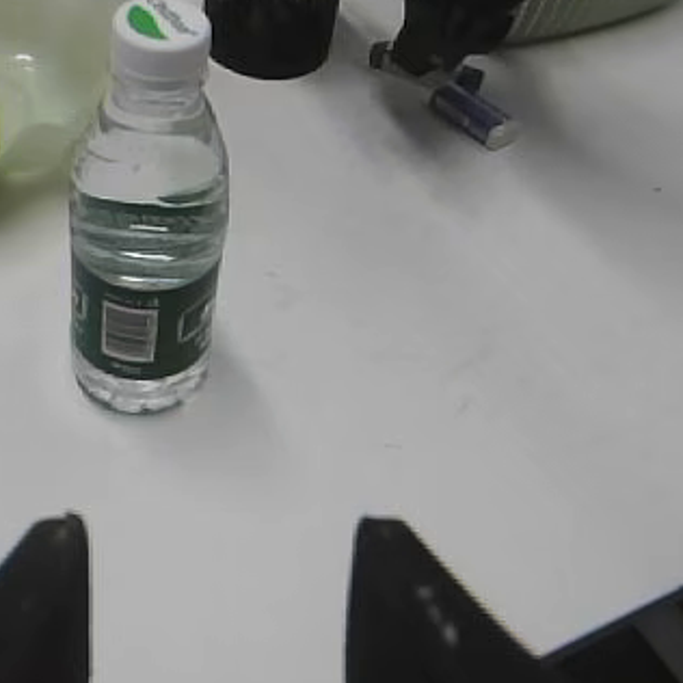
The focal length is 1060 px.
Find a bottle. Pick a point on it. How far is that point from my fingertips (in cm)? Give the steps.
Where the fingertips would meet: pixel (219, 621), depth: about 12.0 cm
Bottle: pixel (145, 219), depth: about 35.8 cm
Forward = object depth - fingertip depth = 35.8 - 12.0 = 23.8 cm
Right of the fingertips: about -1.9 cm
Down from the fingertips: about -6.5 cm
Total distance = sqrt(forward^2 + right^2 + down^2) = sqrt(23.8^2 + (-1.9)^2 + (-6.5)^2) = 24.7 cm
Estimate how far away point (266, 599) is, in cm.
38.2
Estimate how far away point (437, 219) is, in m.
0.53
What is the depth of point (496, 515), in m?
0.41
